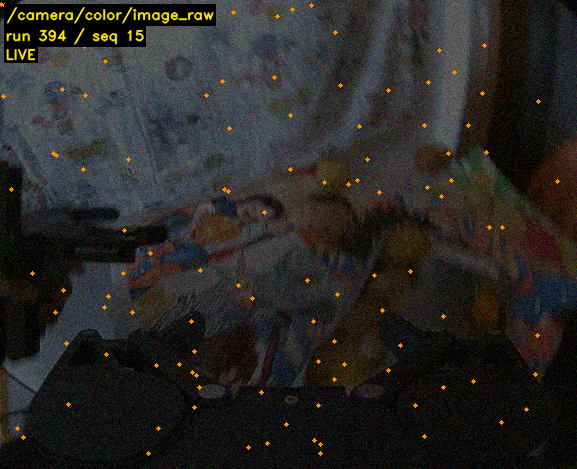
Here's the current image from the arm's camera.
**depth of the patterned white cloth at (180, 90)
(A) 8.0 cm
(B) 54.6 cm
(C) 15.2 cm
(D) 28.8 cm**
D

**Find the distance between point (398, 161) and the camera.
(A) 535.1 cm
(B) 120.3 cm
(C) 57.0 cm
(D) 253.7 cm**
C

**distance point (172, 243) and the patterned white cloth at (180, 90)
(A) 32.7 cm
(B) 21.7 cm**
B

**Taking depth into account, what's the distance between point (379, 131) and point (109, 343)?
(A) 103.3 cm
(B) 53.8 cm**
B

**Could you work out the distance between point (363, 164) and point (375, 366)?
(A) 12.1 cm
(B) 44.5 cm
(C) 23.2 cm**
B

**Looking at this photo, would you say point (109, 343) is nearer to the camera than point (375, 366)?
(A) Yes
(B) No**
A

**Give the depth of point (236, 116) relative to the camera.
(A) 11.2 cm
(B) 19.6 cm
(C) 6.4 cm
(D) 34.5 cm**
D

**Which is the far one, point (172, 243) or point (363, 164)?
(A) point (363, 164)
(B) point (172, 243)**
A

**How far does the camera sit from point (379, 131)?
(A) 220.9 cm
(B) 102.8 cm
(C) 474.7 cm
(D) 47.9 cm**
D

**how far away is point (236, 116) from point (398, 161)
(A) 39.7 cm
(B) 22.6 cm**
A

